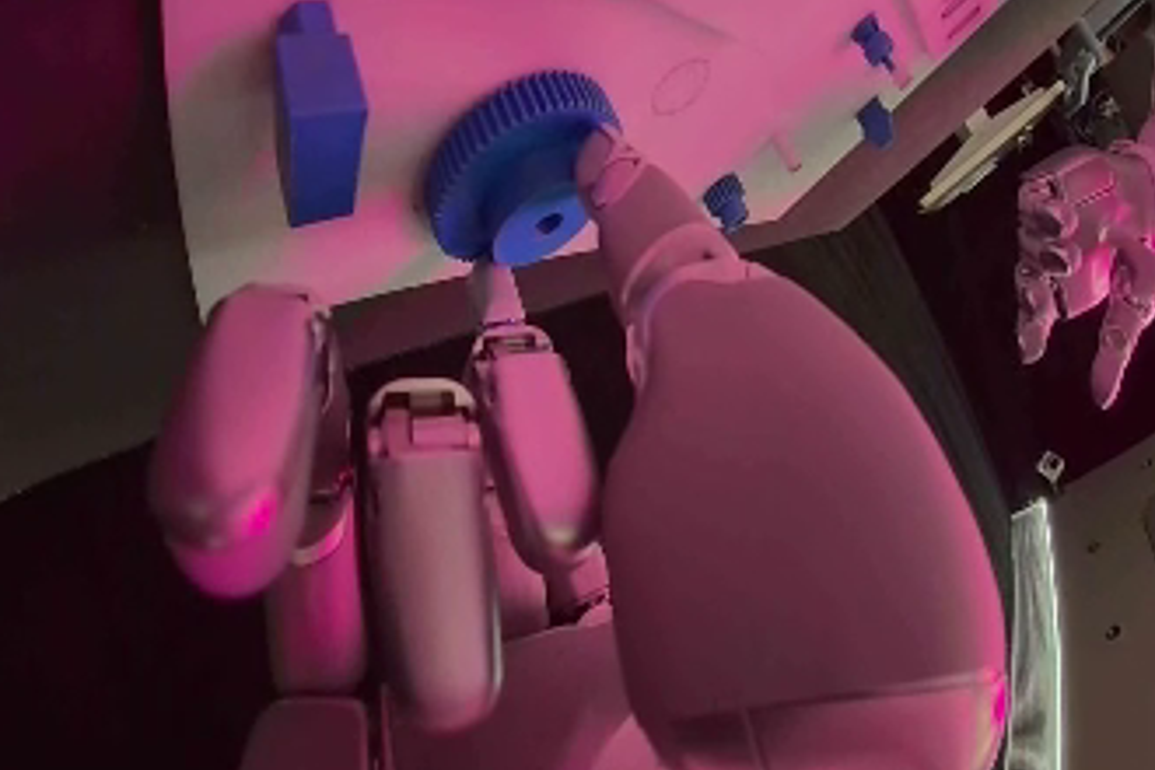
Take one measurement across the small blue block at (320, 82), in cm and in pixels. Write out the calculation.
Actual size ~ 3.1 cm
Opposite edges: (320, 1), (320, 222)
Size in the image = 222 - 1 = 221 px
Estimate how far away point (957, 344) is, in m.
2.220
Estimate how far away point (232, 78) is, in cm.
6.3
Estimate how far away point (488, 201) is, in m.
0.116
